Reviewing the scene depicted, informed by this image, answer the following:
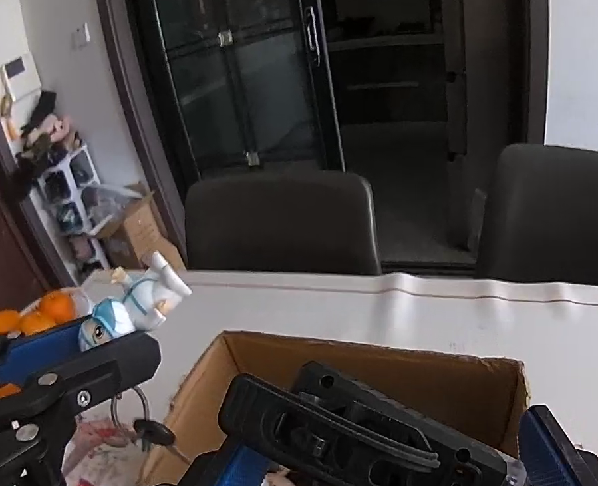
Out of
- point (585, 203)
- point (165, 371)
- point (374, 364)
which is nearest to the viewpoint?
point (374, 364)

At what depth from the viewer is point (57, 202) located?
5.667 ft

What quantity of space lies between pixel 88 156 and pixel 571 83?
197.1 cm

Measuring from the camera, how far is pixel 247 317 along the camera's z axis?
575 mm

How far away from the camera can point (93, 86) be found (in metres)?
1.581

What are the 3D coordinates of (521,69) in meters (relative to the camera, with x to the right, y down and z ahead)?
(0.670, -0.590, 1.098)

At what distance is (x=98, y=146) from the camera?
175.3cm

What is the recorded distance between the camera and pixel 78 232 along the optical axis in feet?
5.804

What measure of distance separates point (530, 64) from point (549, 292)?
34.56 inches

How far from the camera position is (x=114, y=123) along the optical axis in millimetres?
1656

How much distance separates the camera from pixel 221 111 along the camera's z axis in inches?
62.87

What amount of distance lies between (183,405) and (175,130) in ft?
5.314

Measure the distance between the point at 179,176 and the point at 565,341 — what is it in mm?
1736

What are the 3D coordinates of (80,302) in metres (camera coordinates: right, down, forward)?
(-0.369, 0.081, 0.611)

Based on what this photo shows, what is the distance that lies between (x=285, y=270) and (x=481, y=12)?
1154 mm

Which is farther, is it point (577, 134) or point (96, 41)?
point (96, 41)

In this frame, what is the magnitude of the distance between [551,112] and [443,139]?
185.3 cm

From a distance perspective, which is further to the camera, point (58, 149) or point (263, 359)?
point (58, 149)

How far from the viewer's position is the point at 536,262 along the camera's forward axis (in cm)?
62.7

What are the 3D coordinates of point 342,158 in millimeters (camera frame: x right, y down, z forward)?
(154, -322, 1530)

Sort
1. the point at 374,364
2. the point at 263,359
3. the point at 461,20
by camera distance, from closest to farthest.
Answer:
the point at 374,364 → the point at 263,359 → the point at 461,20

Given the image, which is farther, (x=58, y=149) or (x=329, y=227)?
(x=58, y=149)

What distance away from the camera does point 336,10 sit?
3.025 meters
